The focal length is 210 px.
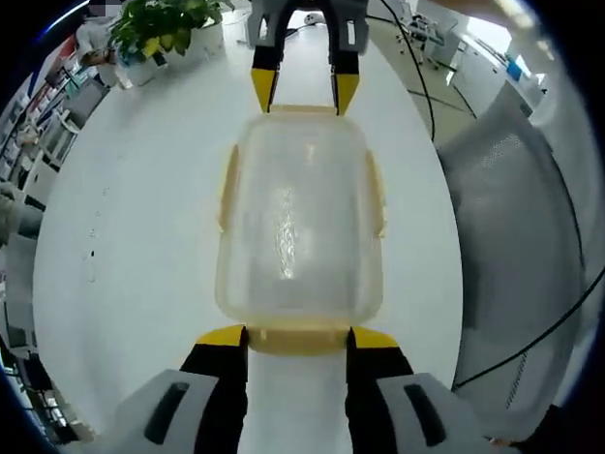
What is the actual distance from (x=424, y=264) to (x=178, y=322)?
0.302 metres

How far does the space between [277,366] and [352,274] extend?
126mm

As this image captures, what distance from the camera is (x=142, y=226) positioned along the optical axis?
234 mm

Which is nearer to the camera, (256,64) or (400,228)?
(256,64)

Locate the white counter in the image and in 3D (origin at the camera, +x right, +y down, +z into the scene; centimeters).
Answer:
(139, 235), at (-23.7, 1.1, 23.0)

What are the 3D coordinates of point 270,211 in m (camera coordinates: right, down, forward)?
(-0.029, -0.014, 0.185)

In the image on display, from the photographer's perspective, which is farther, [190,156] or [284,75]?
[284,75]

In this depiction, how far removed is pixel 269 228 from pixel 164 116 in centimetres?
38.7

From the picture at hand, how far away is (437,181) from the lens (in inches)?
9.75

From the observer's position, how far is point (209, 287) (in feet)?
0.678

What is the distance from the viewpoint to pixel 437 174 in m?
0.251

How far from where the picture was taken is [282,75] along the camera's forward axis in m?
0.338

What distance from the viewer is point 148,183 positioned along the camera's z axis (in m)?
0.259

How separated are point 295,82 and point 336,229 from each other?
0.320 metres

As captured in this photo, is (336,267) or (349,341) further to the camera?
(336,267)

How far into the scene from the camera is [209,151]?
0.271 metres

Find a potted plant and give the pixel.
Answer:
(158, 17)

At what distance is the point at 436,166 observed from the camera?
0.257 m

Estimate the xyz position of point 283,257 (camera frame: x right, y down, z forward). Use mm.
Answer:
(-16, 26, 172)
